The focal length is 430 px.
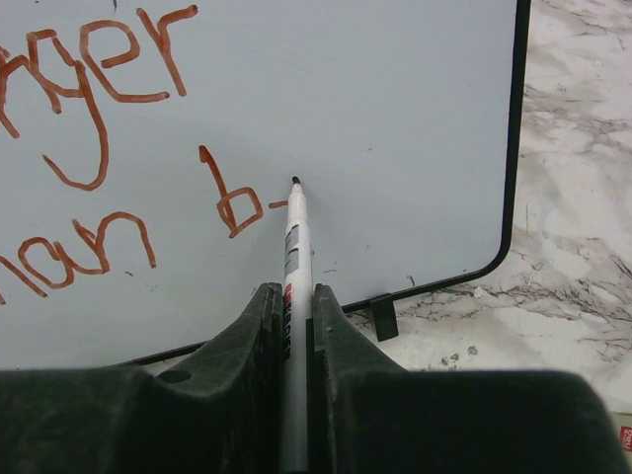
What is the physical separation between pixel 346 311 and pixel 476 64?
0.14 m

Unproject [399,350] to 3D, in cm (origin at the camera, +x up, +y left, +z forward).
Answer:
(-6.9, -5.1, 26.2)

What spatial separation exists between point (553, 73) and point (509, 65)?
7.14 inches

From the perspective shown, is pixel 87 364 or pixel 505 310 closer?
pixel 87 364

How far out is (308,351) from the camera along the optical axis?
117 millimetres

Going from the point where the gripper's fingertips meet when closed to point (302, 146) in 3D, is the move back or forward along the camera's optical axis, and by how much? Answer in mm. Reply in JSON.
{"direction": "forward", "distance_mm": 43}

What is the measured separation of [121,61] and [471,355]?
239mm

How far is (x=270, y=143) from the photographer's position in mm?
189

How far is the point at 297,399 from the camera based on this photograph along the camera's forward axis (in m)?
0.11

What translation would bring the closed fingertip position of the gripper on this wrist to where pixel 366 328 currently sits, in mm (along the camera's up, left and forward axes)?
(-37, -37, 117)

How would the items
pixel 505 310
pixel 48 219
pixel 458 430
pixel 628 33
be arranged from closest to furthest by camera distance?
pixel 458 430 → pixel 48 219 → pixel 505 310 → pixel 628 33

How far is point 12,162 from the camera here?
0.17 metres

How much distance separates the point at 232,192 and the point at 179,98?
4.7 cm

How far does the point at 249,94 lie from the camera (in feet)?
0.58

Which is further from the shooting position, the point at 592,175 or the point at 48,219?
the point at 592,175

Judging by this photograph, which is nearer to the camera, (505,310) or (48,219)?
(48,219)

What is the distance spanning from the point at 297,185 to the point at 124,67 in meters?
0.08

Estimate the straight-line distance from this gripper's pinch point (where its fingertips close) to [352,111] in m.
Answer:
0.09

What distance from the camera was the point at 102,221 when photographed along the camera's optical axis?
19.5cm

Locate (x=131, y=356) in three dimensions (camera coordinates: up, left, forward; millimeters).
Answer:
(-67, 103, 239)

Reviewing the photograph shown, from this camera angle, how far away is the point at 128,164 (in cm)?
18.4

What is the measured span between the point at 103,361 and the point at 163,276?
6.8cm

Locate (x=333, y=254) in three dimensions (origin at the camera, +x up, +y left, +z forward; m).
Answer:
(-0.009, -0.009, 0.226)

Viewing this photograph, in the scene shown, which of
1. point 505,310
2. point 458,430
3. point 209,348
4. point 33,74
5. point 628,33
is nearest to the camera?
point 458,430

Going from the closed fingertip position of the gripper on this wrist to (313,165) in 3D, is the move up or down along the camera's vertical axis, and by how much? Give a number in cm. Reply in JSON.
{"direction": "up", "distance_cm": 5.3}

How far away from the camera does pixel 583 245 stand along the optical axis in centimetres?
28.1

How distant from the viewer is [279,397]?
11.0 cm
